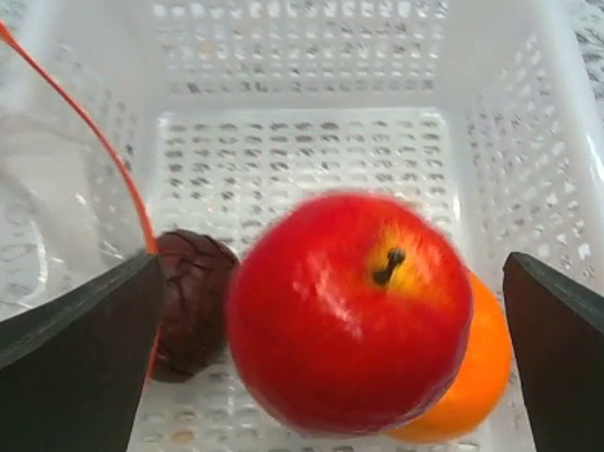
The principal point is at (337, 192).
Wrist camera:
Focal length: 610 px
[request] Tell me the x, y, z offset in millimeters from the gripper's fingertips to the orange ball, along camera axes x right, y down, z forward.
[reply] (61, 62, 103)
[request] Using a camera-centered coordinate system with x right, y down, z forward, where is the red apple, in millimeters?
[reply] (4, 28, 155)
